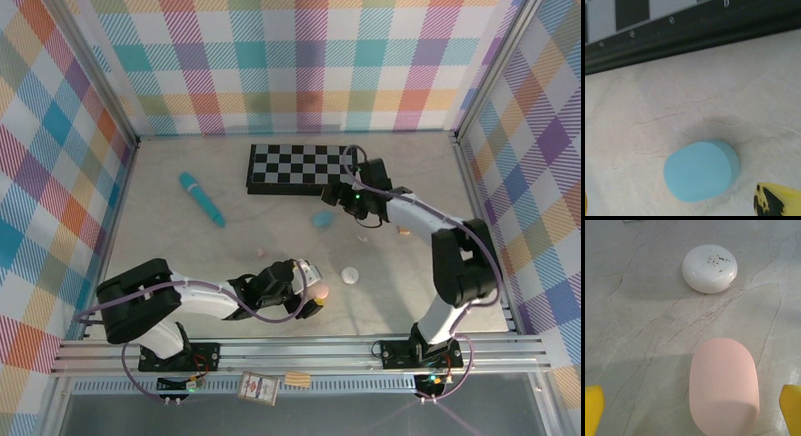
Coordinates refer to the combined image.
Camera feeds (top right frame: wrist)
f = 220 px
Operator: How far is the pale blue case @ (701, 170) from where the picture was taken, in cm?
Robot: 15.9
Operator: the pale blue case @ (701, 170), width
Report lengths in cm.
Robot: 3.9
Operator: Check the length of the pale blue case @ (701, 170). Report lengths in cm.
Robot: 6.1
